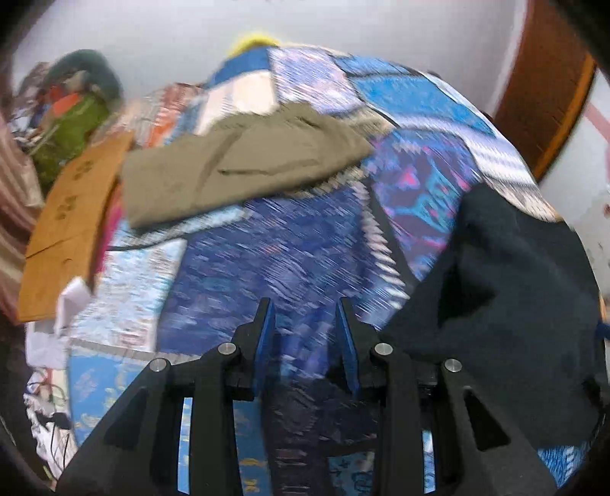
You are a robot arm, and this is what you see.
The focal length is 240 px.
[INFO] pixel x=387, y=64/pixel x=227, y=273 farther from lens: Pixel x=387, y=64.
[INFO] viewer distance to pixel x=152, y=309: 16.2 cm.
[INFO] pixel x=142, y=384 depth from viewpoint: 5.2 cm.
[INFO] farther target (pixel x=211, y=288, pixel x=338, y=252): Pixel x=338, y=252.
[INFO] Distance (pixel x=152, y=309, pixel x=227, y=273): 7.6 cm.
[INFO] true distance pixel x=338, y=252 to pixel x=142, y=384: 18.6 cm.
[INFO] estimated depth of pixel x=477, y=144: 29.1 cm.
